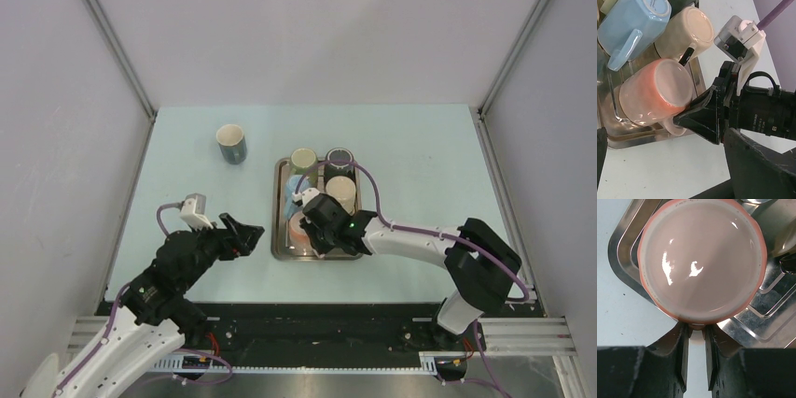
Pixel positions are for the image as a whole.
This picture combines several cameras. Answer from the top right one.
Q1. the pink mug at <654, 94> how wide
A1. 108 mm

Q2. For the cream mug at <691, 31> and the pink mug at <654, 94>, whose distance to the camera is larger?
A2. The cream mug

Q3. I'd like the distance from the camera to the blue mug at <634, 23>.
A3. 300 mm

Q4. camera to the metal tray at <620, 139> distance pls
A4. 334 mm

